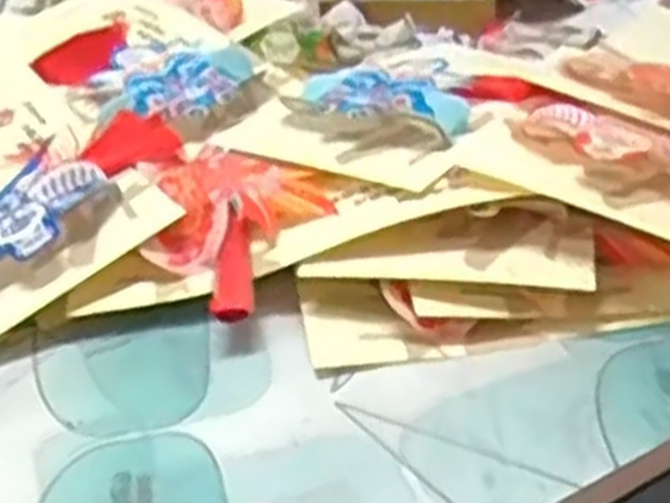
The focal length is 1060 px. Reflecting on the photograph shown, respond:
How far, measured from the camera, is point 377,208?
658 millimetres

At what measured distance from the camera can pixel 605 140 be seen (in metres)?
0.66

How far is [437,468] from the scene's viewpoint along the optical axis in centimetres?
53.4

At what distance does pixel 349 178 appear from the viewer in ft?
2.23

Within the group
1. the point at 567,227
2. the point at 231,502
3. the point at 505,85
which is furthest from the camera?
the point at 505,85

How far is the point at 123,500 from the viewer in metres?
0.54

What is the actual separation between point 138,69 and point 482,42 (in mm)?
336

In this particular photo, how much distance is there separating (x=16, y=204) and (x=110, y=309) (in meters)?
0.12

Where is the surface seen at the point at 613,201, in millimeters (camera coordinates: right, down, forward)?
(162, -29, 618)

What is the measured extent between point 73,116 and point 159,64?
0.08 meters

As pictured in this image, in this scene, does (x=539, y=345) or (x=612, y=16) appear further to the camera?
(x=612, y=16)

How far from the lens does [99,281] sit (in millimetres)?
669

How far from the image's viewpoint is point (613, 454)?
537mm

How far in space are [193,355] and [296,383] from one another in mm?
71

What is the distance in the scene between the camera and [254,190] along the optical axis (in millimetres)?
691

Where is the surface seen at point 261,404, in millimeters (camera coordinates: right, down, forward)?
(-41, 85, 595)

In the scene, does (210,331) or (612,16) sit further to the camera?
(612,16)

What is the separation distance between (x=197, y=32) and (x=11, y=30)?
0.17 metres

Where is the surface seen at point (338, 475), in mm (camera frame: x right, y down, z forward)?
(2, 113, 539)

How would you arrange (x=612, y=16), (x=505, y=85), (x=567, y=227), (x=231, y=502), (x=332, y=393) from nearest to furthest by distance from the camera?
(x=231, y=502)
(x=332, y=393)
(x=567, y=227)
(x=505, y=85)
(x=612, y=16)

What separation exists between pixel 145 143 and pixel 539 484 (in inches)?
15.41

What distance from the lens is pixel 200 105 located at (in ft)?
2.61
